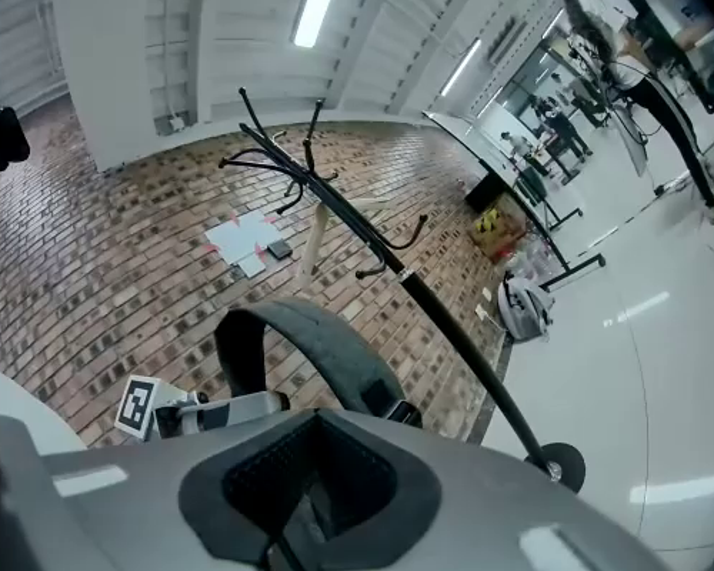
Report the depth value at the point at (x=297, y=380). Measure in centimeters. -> 71.4 cm
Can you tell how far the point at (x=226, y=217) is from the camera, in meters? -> 0.888 m
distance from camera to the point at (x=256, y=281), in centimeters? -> 81.5 cm
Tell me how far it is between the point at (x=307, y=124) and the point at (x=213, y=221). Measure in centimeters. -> 140.8 cm
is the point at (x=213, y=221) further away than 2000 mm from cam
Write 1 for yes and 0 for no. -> 0
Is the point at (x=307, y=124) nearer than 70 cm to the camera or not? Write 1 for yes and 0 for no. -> 0
